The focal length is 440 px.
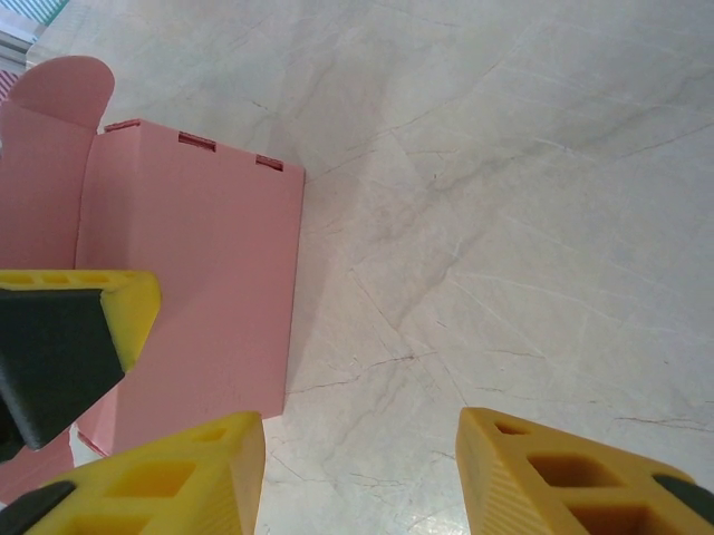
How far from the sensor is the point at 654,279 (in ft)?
0.510

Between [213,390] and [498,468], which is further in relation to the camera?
[213,390]

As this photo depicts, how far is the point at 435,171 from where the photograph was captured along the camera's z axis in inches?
8.35

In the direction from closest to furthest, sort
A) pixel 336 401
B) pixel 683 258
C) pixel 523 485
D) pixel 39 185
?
pixel 523 485
pixel 683 258
pixel 39 185
pixel 336 401

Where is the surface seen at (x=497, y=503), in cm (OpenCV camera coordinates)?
(2.3, 3.7, 6.9)

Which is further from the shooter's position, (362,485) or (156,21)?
(156,21)

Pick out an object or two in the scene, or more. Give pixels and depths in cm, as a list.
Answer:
- box (190,290): 21.1 cm

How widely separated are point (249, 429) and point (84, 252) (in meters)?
0.168

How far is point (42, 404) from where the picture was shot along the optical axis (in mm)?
144

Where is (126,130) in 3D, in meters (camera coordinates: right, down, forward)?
(-0.100, -0.061, 0.193)

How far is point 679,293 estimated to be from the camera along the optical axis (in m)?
0.151

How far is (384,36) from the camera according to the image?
0.235 metres

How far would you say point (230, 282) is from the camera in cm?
23.0

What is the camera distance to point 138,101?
1.345 ft

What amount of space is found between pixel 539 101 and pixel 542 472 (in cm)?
16.0

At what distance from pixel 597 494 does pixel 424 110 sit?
0.634ft

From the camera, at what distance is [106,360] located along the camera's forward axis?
0.157m

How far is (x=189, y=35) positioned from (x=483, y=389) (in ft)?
1.167
